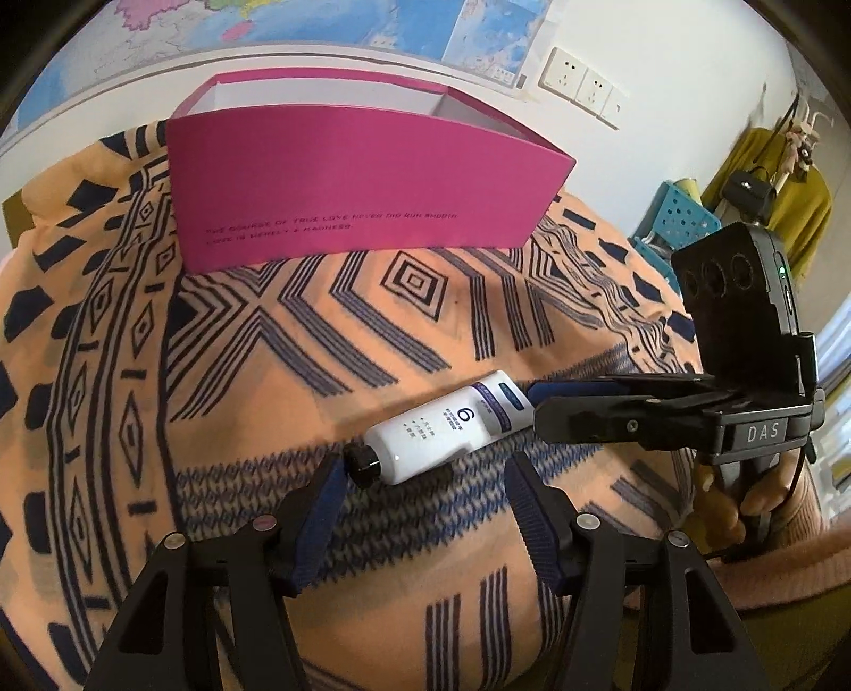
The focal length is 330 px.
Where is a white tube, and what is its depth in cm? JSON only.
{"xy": [485, 411], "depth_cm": 14.4}
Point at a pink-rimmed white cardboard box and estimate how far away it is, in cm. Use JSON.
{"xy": [291, 161], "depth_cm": 13.9}
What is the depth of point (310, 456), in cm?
12.8
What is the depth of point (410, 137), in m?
0.15
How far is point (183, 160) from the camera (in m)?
0.10
